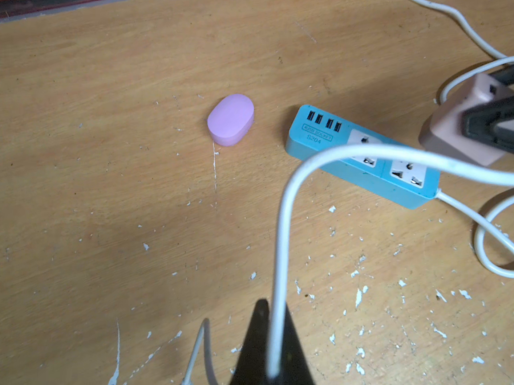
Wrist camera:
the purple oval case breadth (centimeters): 6.1
